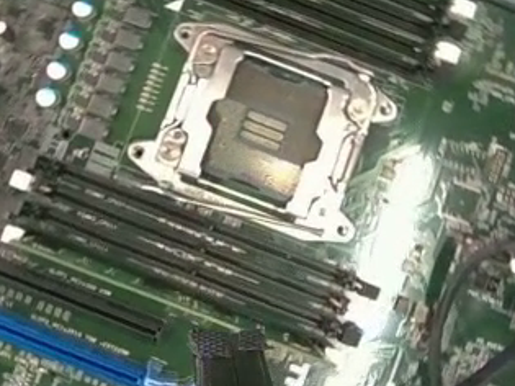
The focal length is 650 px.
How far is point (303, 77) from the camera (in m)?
0.285
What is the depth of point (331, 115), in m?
0.282
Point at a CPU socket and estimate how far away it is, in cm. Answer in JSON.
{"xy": [267, 121], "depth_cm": 28.4}
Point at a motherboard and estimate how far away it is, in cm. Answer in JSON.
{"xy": [205, 115], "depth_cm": 27.8}
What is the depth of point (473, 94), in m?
0.288
